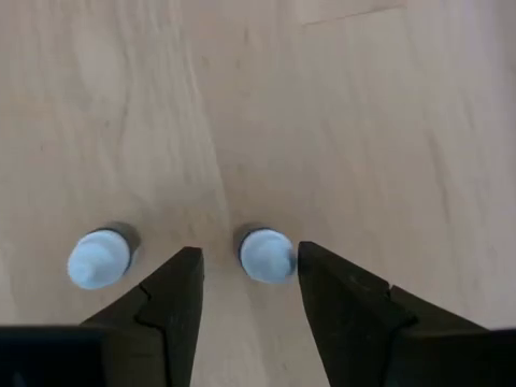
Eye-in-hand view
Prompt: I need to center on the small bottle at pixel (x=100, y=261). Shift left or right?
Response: left

